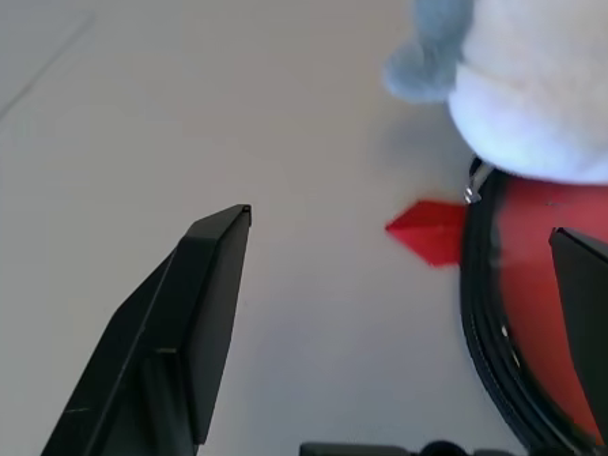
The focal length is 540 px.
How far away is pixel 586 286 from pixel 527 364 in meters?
0.08

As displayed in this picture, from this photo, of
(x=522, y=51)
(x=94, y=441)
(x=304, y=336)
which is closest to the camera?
(x=94, y=441)

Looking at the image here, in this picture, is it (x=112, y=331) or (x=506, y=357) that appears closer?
(x=112, y=331)

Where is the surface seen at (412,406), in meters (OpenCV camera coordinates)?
(0.038, 0.062, 0.186)

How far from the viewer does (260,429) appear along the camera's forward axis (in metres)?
0.20

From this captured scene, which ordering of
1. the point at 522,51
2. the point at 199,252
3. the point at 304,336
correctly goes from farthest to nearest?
the point at 304,336, the point at 522,51, the point at 199,252

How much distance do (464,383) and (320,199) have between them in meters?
0.10

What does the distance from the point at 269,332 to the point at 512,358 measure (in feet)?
0.31

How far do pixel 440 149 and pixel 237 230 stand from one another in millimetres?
134

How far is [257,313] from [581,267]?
5.62 inches

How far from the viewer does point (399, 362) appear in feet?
0.64

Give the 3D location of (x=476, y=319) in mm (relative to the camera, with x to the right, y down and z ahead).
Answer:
(60, 32, 185)

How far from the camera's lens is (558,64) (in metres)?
0.14

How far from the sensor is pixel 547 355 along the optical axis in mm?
178

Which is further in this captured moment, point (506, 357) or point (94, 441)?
point (506, 357)

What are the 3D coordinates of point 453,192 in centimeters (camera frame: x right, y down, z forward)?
(6.1, -1.4, 21.3)

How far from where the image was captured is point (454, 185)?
21.5cm

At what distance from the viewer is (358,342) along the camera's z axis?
0.20m

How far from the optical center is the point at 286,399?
0.20 metres

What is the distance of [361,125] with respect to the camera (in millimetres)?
247

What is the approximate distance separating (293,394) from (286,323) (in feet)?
0.09

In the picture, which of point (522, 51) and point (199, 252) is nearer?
point (199, 252)

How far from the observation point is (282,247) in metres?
0.23
